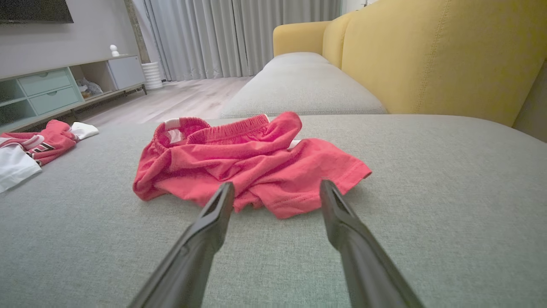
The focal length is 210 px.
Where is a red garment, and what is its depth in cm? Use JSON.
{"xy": [248, 162], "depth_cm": 22.2}
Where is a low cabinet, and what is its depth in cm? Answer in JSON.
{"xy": [51, 85], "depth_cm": 169.4}
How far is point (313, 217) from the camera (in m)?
0.210
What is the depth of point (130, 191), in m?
0.265
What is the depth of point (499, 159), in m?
0.275
